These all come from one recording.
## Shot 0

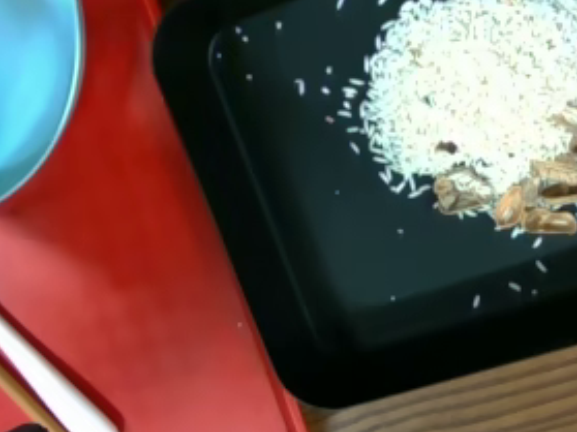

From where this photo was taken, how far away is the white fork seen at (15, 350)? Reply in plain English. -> From the lens, the white fork seen at (15, 350) is about 37 cm away.
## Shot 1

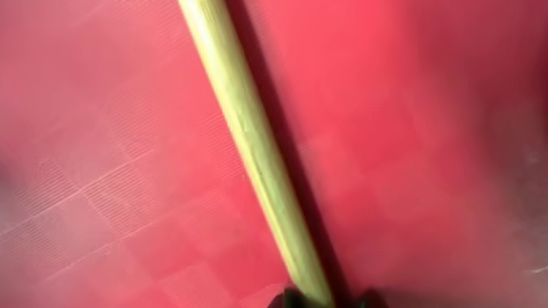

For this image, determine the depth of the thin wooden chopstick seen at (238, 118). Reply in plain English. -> By my estimate, the thin wooden chopstick seen at (238, 118) is 8 cm from the camera.
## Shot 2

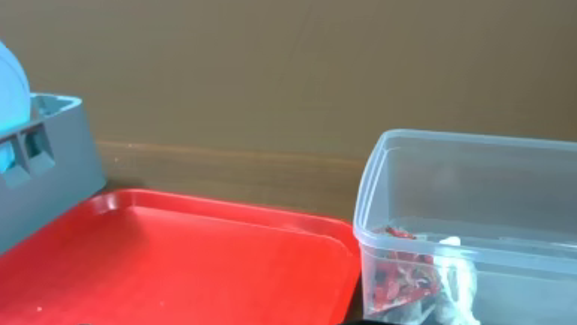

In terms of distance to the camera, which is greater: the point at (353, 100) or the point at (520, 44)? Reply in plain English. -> Out of the point at (353, 100) and the point at (520, 44), the one further from the camera is the point at (353, 100).
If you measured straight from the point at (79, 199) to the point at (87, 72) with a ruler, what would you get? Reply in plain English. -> Going straight from the point at (79, 199) to the point at (87, 72) covers 22 cm.
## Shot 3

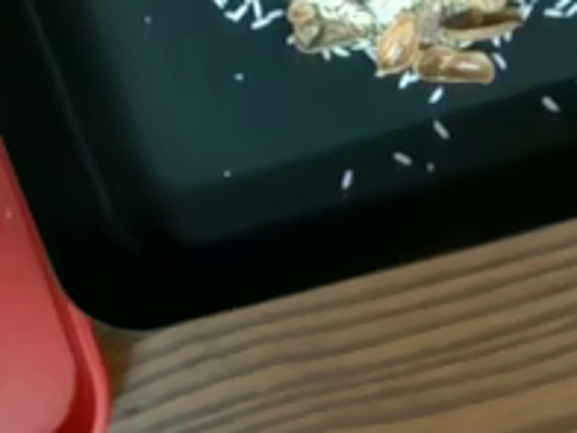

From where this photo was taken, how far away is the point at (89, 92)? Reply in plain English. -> The point at (89, 92) lies at roughly 31 cm from the camera.
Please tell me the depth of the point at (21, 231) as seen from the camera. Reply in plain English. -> The point at (21, 231) is at a depth of 33 cm.
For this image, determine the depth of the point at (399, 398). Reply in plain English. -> The depth of the point at (399, 398) is 35 cm.
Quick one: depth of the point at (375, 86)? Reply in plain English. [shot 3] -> The point at (375, 86) sits 30 cm from the camera.
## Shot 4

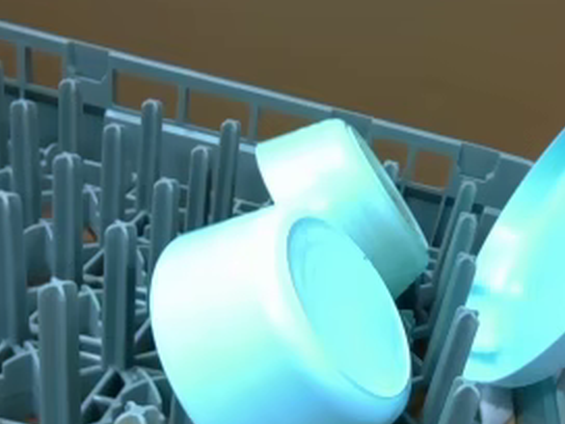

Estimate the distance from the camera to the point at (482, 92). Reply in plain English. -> The depth at the point at (482, 92) is 57 cm.
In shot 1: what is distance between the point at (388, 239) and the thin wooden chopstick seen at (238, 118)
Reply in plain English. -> Taking depth into account, the point at (388, 239) and the thin wooden chopstick seen at (238, 118) are 4 cm apart.
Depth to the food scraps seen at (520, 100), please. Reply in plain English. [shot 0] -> The range from the camera to the food scraps seen at (520, 100) is 28 cm.
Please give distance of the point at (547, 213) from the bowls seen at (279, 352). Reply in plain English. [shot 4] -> The distance separating the point at (547, 213) and the bowls seen at (279, 352) is roughly 24 cm.
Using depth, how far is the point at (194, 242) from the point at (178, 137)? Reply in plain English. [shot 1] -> Going straight from the point at (194, 242) to the point at (178, 137) covers 2 cm.
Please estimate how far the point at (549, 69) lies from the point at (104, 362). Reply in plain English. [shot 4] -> Measured in 3D, the distance from the point at (549, 69) to the point at (104, 362) is 42 cm.
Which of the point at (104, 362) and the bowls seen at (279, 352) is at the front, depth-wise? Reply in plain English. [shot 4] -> Comparing the point at (104, 362) and the bowls seen at (279, 352), the smaller distance from the camera belongs to the bowls seen at (279, 352).
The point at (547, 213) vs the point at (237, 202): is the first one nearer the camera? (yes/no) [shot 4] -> yes
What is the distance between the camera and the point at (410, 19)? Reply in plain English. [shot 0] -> The range from the camera to the point at (410, 19) is 29 cm.
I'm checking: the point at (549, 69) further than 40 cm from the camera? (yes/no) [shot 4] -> yes
